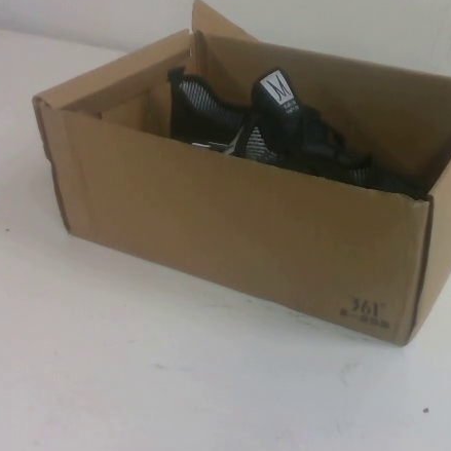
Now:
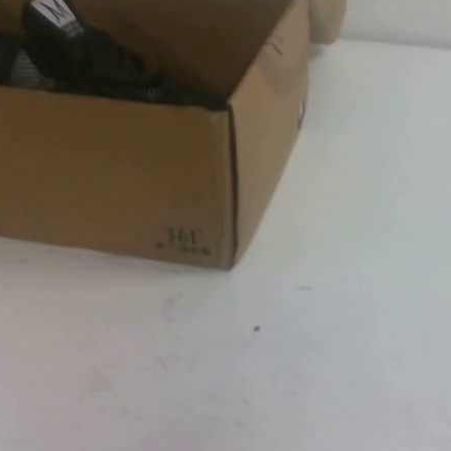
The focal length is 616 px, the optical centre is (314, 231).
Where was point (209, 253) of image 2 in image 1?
[387, 326]
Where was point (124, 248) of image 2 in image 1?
[310, 309]
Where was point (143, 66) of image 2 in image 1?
[343, 143]
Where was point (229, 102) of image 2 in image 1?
[431, 193]
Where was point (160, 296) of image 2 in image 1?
[338, 360]
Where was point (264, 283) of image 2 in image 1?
[436, 364]
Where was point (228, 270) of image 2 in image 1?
[402, 346]
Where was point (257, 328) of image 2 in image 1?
[426, 410]
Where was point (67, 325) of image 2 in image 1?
[256, 373]
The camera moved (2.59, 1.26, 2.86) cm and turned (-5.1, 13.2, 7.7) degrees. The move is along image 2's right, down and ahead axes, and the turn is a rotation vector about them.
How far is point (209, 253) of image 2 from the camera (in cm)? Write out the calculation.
In image 1: (387, 326)
Lens distortion: small
With the camera's turn undone = (387, 326) rotated by (5.1, -13.2, -7.7) degrees = (253, 269)
Shift in x = 253 − 209 = 44 px
Pixels from centre = 253 − 314 = -61 px
Depth = (focal length × move right − pixels from centre × move ahead) ÷ shift = (616 × 2.59 − (-61) × 2.86) ÷ 44 = (1595.44 − (-174.46)) ÷ 44 = 1769.9 ÷ 44 = 40.2 cm
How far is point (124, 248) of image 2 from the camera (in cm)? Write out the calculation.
In image 1: (310, 309)
Lens distortion: small
With the camera's turn undone = (310, 309) rotated by (5.1, -13.2, -7.7) degrees = (173, 265)
Shift in x = 173 − 124 = 49 px
Pixels from centre = 173 − 314 = -141 px
Depth = (focal length × move right − pixels from centre × move ahead) ÷ shift = (616 × 2.59 − (-141) × 2.86) ÷ 49 = (1595.44 − (-403.26)) ÷ 49 = 1998.7 ÷ 49 = 40.8 cm
